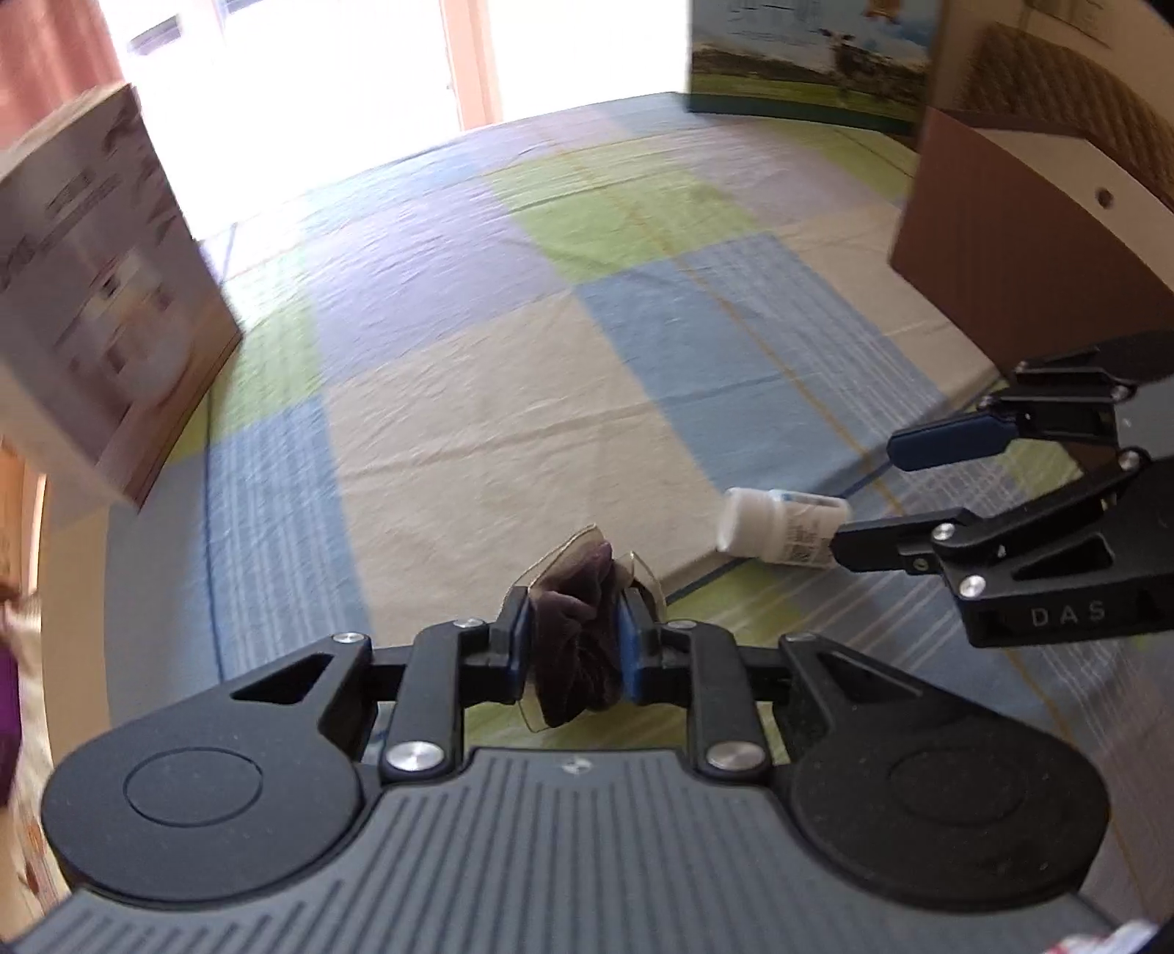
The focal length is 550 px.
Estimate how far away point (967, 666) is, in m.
0.161
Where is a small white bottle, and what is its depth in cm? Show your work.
Location: (792, 528)
Edge pixels: (779, 563), (788, 491)
Size in the image = sqrt((788 - 779)^2 + (563 - 491)^2) = 73 px
Actual size ≈ 2.5 cm
Depth = focal length * actual size / size in the image = 550 * 2.5 / 73 = 18.8 cm
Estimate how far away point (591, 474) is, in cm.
21.8
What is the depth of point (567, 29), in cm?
114.7
